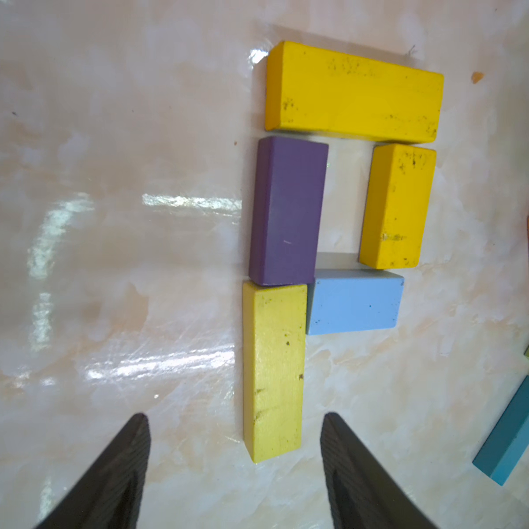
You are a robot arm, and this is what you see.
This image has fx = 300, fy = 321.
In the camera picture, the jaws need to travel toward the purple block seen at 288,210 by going up.
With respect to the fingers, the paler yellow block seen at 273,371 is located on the right.
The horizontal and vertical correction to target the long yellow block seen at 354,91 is 5.0 cm right and 9.1 cm up.
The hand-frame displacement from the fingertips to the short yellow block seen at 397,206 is 8.1 cm right, 4.2 cm up and 8.5 cm forward.
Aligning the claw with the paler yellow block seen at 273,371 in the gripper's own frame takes 1.7 cm right and 2.4 cm down.
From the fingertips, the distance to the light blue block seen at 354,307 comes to 8.9 cm.
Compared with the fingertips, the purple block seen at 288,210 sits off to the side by 2.2 cm right.
